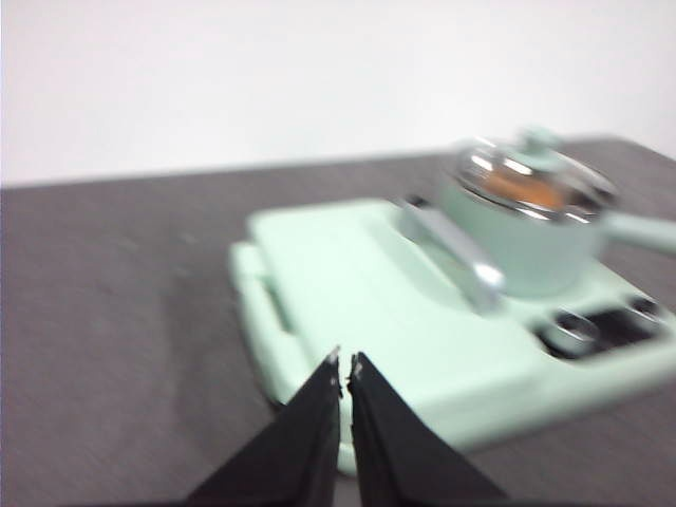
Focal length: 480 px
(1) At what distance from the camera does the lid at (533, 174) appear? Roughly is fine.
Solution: 0.43 m.
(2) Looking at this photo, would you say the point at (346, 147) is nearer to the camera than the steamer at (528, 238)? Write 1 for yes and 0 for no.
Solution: 0
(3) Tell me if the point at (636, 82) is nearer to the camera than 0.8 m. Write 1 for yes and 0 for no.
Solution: 0
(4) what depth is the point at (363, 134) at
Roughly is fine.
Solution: 0.84 m.
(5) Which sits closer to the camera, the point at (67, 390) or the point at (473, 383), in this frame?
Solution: The point at (473, 383).
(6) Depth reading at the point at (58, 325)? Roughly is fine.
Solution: 0.45 m.
